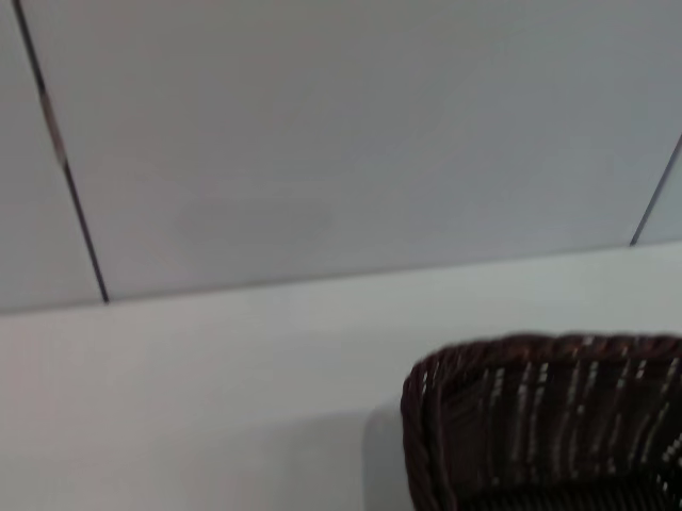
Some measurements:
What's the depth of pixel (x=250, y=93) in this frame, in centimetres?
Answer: The camera is 39.3 cm from pixel (x=250, y=93).
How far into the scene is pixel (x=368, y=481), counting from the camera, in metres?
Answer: Looks like 0.379 m.
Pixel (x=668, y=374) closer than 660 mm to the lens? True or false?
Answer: True
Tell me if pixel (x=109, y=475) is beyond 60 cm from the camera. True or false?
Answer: False
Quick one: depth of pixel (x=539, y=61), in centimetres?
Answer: Its depth is about 40.8 cm.
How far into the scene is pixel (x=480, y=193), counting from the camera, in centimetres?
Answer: Depth: 47.9 cm.
